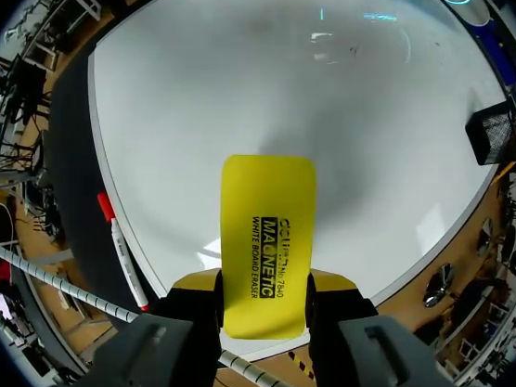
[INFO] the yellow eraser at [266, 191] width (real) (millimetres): 44
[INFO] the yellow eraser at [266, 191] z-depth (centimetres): 9.3
